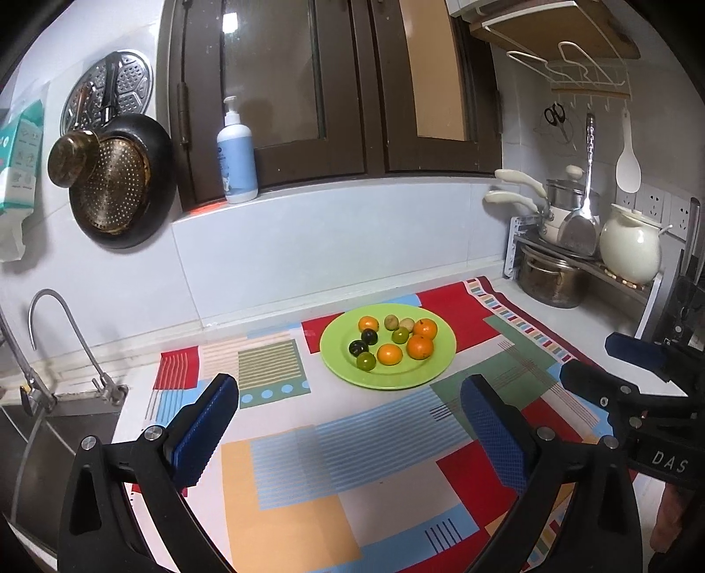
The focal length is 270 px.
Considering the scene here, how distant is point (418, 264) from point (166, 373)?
0.539 metres

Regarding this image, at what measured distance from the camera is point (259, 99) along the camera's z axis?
0.384 meters

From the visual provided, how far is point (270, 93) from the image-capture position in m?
0.385

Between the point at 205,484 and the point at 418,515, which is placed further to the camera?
the point at 205,484

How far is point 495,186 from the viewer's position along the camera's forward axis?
527mm

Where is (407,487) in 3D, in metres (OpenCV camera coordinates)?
(0.061, 0.198, 0.230)

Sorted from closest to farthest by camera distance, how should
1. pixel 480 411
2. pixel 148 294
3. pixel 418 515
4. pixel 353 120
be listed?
pixel 480 411, pixel 418 515, pixel 148 294, pixel 353 120

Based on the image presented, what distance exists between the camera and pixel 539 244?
48.7 cm

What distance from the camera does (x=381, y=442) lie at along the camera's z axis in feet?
0.939

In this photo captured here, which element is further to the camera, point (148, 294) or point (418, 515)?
point (148, 294)

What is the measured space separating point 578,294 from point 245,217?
0.704 meters

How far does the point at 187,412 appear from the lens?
0.077 m

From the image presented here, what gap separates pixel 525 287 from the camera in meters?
0.554

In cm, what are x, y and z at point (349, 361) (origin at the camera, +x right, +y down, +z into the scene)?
(0.0, 9.5, 40.5)

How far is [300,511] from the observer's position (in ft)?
0.694

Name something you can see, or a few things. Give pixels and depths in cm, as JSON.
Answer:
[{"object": "patterned cloth", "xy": [309, 476], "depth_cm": 25.0}, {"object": "green plate", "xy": [434, 374], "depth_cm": 35.0}]

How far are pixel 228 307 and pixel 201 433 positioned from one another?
42.4cm

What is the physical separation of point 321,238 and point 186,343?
0.323 meters
